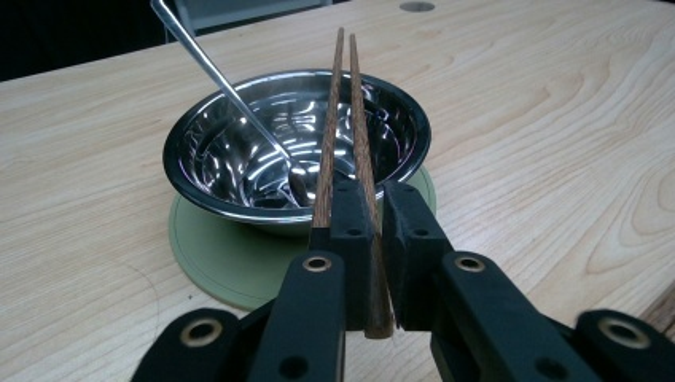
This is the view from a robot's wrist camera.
Input: Does the steel bowl at <241, 159> or pixel <252, 214> sit farther from the camera? (Use 'none' if it's out of view.)
Output: the steel bowl at <241, 159>
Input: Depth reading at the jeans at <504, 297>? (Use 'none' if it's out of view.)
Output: none
Input: If I'm looking through this camera, how far away is pixel <459, 75>?
Output: ~32.7 cm
